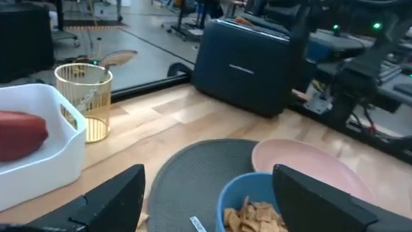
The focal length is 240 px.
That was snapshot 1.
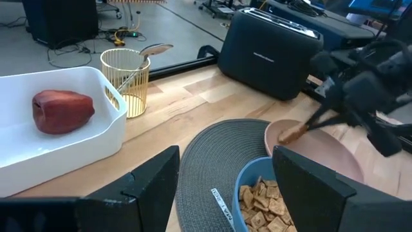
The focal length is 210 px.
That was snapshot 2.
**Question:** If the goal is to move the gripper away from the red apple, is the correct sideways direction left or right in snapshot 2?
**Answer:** right

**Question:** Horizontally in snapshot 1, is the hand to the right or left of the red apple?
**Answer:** right

